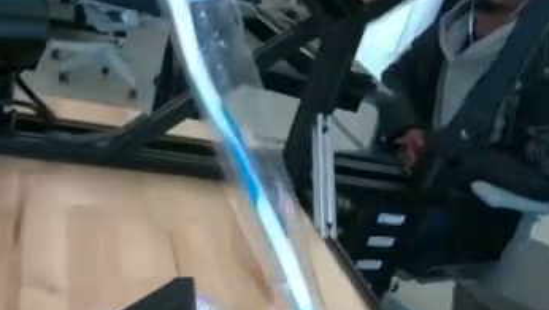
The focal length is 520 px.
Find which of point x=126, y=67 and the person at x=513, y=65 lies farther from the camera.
Point x=126, y=67

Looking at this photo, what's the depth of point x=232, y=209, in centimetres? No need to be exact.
About 58 cm

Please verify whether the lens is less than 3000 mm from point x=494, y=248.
Yes

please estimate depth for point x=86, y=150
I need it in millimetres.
About 565 mm

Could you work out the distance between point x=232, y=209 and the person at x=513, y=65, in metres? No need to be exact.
About 0.41 m

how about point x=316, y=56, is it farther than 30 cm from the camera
Yes

